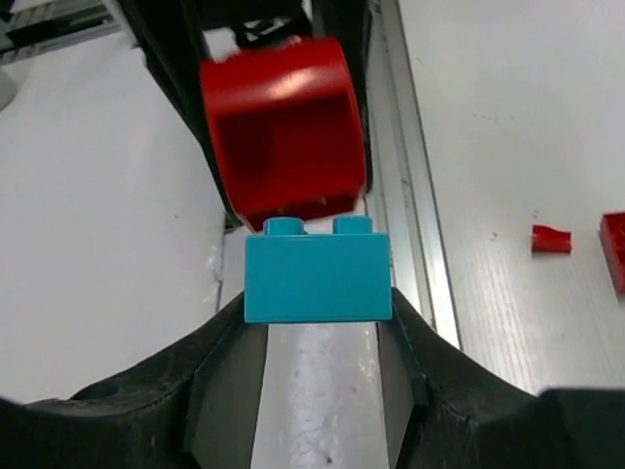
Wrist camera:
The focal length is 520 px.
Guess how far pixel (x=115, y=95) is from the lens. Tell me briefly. Approximately 72.8 centimeters.
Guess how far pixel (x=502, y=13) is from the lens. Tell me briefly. Approximately 58.7 centimeters.
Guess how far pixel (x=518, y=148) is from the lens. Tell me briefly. Approximately 48.5 centimeters.
